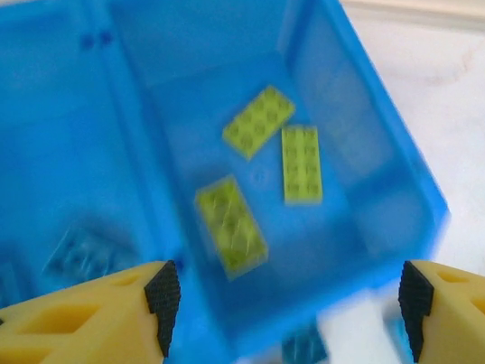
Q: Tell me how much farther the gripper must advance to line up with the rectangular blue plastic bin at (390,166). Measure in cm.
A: Estimated 14 cm.
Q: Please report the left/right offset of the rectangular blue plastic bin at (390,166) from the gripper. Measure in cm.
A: Something like 7 cm to the right.
